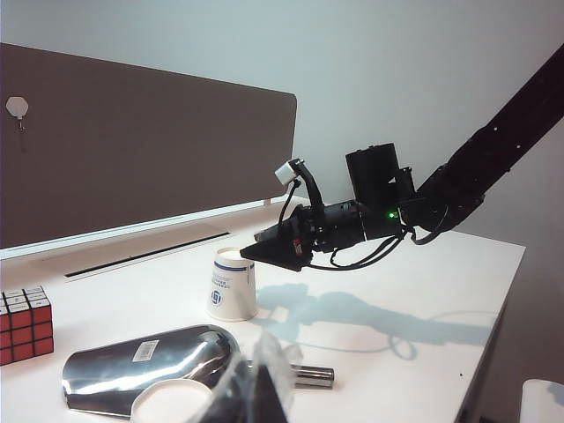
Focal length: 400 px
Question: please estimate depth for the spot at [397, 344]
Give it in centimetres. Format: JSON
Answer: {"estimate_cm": 52.6}

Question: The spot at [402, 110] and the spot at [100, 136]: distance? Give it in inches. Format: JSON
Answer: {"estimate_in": 36.6}

